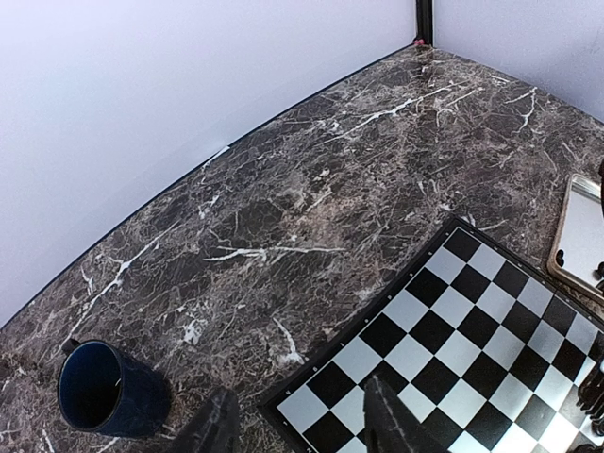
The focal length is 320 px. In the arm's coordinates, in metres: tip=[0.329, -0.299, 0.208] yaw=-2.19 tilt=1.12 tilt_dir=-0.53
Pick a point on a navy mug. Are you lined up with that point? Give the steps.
Navy mug: at (101, 403)
Going straight down, the gripper lands at: (344, 430)
Offset right in the picture ≈ -0.252 m
Offset up in the picture ≈ 0.011 m
Picture right, in the arm's axes = (cos(yaw), sin(yaw)) = (cos(-2.19), sin(-2.19)) = (-0.580, -0.814)
Picture up, in the arm's axes = (-sin(yaw), cos(yaw)) = (0.814, -0.580)
Move = offset right * picture right + offset up * picture up = -0.252 * (-0.580, -0.814) + 0.011 * (0.814, -0.580) = (0.155, 0.199) m
Target = tip + move = (0.329, -0.299) + (0.155, 0.199) = (0.484, -0.100) m
Length of the move = sqrt(0.155^2 + 0.199^2) = 0.252 m
Lined up (within 0.02 m)? 0.252 >= 0.02, so no
